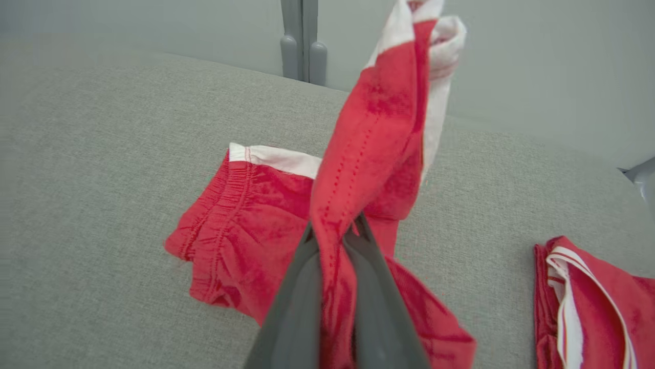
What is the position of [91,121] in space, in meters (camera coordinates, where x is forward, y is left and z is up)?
(0.264, 0.252, 0.066)

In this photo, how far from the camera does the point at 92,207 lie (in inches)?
8.64

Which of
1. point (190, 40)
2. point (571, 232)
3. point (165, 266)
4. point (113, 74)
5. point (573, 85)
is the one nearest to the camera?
point (165, 266)

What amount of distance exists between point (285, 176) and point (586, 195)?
347mm

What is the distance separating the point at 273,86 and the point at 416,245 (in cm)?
25.0

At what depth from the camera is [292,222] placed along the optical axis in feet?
0.613

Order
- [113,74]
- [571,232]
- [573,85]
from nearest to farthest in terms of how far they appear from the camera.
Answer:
[571,232] → [113,74] → [573,85]

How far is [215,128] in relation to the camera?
0.271 meters

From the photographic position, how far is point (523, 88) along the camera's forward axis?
1.785 ft

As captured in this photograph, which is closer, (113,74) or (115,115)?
(115,115)

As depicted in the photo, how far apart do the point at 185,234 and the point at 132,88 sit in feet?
0.737

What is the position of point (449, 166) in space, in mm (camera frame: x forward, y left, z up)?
(277, -135, 19)

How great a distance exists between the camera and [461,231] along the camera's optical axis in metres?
0.240

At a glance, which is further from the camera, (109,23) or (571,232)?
(109,23)

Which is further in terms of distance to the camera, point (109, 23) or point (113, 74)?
point (109, 23)

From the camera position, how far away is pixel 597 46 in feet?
1.430

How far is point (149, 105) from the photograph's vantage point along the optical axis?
281 millimetres

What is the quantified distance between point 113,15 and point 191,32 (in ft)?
0.711

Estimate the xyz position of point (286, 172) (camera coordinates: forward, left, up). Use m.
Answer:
(0.217, 0.033, 0.009)

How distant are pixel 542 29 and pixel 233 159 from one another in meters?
0.585

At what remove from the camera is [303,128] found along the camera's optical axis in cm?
28.3

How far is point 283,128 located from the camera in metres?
0.280

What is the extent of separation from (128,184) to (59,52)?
26.9 centimetres
